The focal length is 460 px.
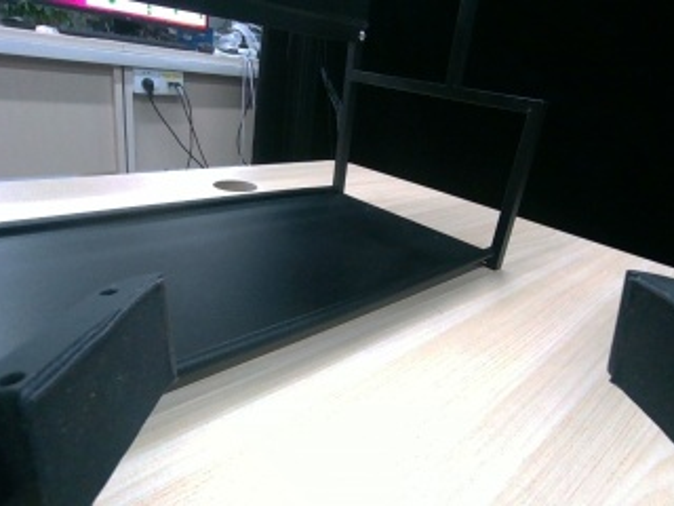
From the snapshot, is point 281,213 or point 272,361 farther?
point 281,213

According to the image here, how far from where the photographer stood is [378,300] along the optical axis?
30.7 centimetres

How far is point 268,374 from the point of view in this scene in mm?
241

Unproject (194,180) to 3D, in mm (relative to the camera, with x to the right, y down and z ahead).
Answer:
(-167, -86, 545)

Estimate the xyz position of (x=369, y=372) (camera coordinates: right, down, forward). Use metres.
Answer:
(0.018, 0.066, 0.254)

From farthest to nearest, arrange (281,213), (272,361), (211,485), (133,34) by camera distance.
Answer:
(133,34), (281,213), (272,361), (211,485)

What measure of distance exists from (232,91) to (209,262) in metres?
1.616

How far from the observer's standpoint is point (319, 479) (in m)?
0.183

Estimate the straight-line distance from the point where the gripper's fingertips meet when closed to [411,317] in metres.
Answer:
0.212

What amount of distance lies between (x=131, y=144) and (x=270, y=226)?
138.3 cm

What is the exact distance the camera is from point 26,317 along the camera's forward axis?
0.244m

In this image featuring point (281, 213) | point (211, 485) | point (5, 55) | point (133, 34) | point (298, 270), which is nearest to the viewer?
point (211, 485)

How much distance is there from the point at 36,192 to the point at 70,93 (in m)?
1.189

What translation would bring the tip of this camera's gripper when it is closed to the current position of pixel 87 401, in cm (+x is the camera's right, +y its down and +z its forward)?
(-4.9, 1.4, -4.7)

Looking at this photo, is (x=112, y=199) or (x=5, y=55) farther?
(x=5, y=55)

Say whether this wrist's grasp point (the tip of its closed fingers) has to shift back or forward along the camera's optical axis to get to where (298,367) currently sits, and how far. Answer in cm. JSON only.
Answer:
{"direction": "forward", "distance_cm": 13.6}

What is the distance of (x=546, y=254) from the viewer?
18.67 inches

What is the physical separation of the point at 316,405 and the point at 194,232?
20.2 cm

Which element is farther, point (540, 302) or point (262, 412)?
point (540, 302)

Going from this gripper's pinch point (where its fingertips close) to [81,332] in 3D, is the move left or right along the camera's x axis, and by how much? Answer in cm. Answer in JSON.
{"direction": "left", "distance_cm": 5.2}

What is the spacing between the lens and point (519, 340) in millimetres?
305

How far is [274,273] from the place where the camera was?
0.325m

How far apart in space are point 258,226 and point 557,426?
0.902ft

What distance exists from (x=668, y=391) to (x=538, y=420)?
0.173 m

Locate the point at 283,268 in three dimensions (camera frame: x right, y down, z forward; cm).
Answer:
(-3.9, 1.2, 33.4)

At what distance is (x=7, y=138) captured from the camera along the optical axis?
4.385 feet

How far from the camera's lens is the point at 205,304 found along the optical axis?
276 millimetres
